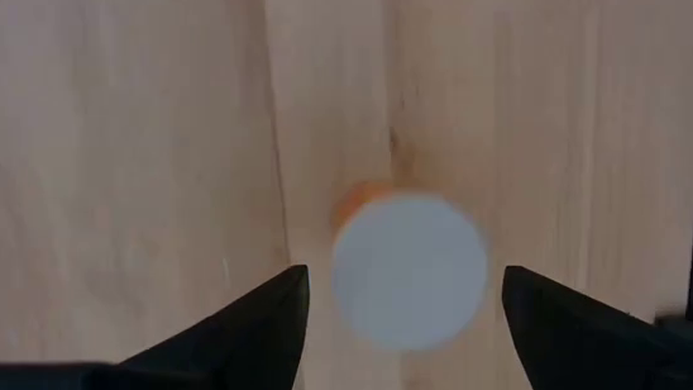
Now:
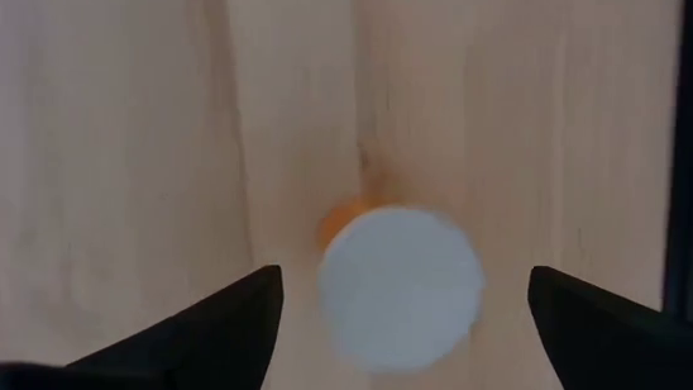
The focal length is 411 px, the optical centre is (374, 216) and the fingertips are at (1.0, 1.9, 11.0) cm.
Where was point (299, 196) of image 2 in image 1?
[329, 176]
